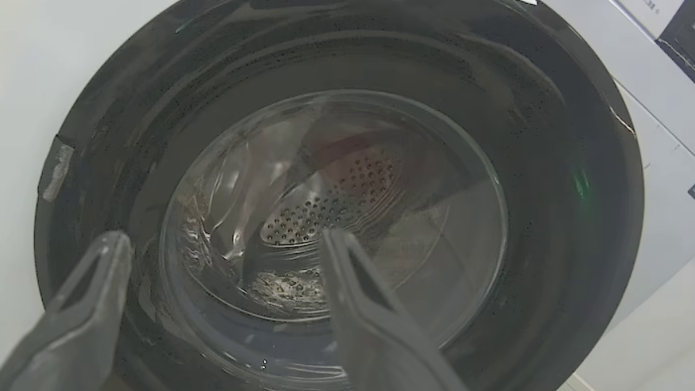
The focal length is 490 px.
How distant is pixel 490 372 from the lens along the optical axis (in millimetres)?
505

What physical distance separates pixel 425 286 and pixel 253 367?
193 mm

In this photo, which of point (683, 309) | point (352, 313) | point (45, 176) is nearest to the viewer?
point (352, 313)

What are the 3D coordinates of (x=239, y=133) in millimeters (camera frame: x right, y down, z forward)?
(-88, -51, 397)

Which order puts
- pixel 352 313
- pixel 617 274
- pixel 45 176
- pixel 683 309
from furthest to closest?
pixel 683 309 → pixel 617 274 → pixel 45 176 → pixel 352 313

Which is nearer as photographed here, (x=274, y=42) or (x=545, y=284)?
(x=274, y=42)

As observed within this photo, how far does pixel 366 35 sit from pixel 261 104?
0.296 feet

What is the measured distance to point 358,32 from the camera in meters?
0.361

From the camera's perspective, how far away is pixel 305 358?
519 millimetres

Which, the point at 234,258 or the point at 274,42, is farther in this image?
the point at 234,258

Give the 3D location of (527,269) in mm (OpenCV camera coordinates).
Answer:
(156, 66, 472)

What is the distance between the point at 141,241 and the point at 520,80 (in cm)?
32.1

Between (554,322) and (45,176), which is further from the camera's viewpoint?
(554,322)

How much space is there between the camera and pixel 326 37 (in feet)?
1.170

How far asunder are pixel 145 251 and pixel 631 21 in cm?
46.3

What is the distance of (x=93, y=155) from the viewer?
1.105ft

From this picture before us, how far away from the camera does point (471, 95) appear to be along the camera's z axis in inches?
15.82

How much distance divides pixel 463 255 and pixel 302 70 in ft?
0.782

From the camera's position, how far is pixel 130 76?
323 mm

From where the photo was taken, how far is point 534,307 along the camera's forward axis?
48.5cm

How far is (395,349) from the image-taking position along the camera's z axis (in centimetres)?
7.5

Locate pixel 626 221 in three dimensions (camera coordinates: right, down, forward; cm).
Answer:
(21.4, 2.1, 43.1)

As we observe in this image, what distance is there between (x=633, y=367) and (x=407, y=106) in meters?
1.734
